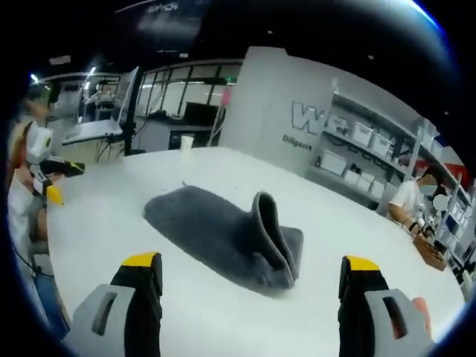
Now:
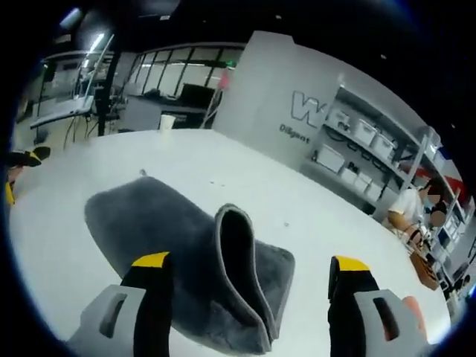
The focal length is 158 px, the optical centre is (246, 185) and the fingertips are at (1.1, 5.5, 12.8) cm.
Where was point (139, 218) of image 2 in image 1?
[194, 211]
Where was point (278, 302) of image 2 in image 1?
[295, 258]
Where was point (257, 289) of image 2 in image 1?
[284, 245]
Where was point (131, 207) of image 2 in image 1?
[186, 205]
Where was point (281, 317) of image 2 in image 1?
[298, 267]
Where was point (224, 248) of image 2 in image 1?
[261, 216]
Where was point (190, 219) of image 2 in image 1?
[230, 210]
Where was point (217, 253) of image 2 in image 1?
[258, 219]
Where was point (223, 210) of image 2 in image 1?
[259, 193]
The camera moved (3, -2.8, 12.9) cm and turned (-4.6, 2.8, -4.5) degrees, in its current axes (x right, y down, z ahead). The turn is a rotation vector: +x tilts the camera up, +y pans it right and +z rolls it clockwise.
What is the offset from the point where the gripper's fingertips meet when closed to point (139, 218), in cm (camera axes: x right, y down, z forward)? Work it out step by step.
Match in image 1: (194, 211)
Lens distortion: too large to triangulate
Depth: about 19.4 cm
Right of the camera: about -16.1 cm
Down from the camera: about 5.0 cm
Offset = (right, down, depth) - fingertips = (-16.1, 5.0, 19.4) - (1.1, 5.5, 12.8) = (-17.2, -0.5, 6.6) cm
Would the fingertips close on that exact spot? no
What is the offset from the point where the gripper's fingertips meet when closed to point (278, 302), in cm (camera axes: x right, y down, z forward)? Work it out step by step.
Match in image 1: (295, 258)
Lens distortion: too large to triangulate
Depth: about 16.3 cm
Right of the camera: about 4.3 cm
Down from the camera: about 15.5 cm
Offset = (right, down, depth) - fingertips = (4.3, 15.5, 16.3) - (1.1, 5.5, 12.8) = (3.2, 10.0, 3.5) cm
Would the fingertips close on that exact spot? no
